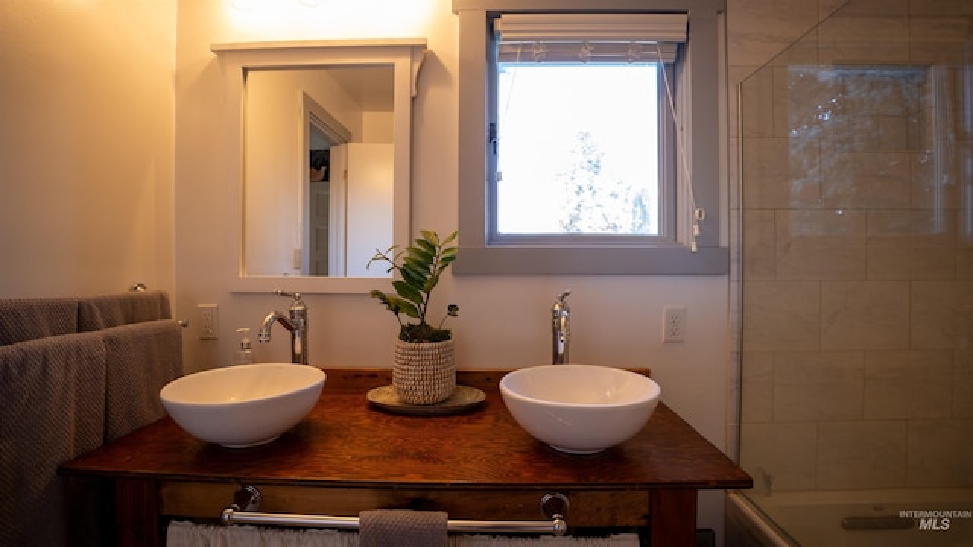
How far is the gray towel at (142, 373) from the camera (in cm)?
89.3
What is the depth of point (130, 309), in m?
0.946
